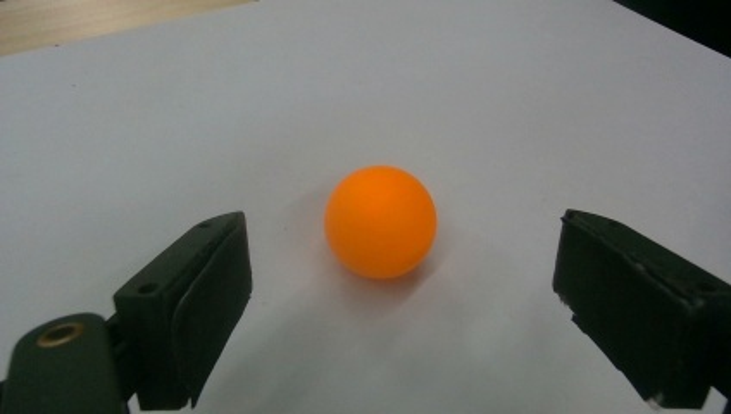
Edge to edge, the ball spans 38 millimeters.
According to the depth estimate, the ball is 119 millimeters from the camera.
